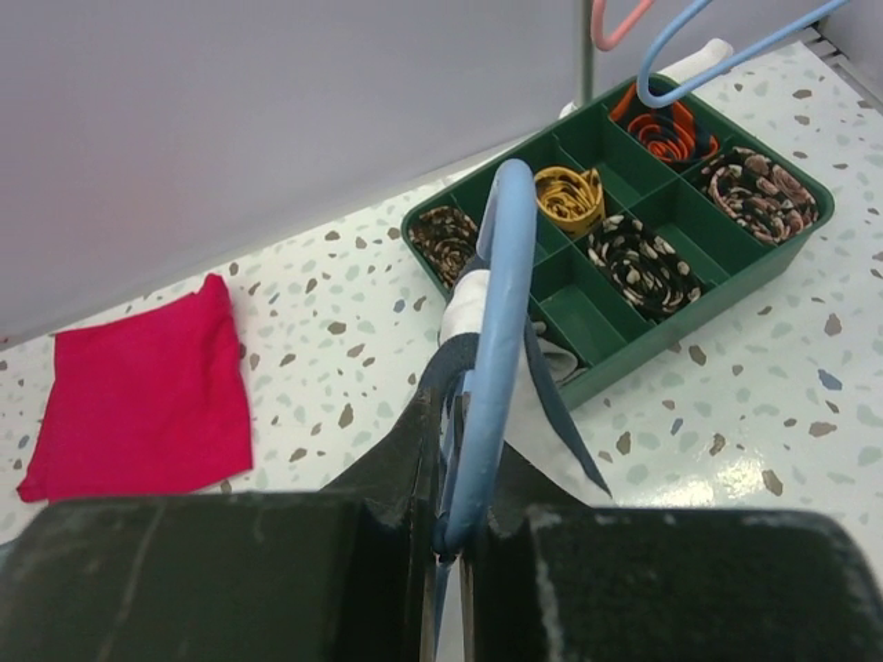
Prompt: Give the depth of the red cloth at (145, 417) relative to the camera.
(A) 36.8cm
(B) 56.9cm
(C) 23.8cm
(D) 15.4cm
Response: B

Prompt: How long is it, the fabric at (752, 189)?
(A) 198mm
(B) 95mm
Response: B

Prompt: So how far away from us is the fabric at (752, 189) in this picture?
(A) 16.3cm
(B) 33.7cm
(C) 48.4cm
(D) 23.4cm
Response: C

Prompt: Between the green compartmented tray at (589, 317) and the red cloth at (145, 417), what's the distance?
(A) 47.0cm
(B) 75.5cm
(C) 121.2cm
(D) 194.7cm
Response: A

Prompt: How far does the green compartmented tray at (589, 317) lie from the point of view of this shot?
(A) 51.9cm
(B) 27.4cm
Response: A

